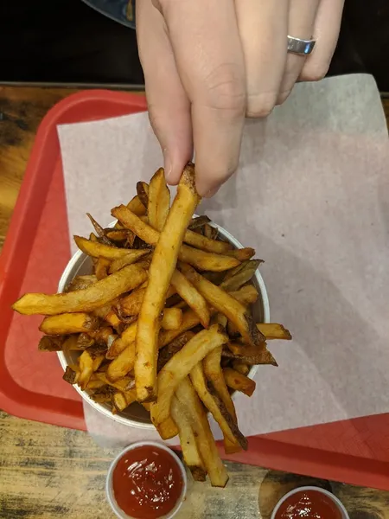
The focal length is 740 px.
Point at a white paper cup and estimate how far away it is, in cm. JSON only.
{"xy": [135, 408], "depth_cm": 36.8}
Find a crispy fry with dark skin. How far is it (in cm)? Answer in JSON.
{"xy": [161, 285], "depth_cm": 31.6}
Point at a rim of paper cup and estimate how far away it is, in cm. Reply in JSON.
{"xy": [66, 363], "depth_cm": 36.0}
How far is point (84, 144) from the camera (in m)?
0.448
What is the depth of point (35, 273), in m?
0.437
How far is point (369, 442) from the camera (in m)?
0.411
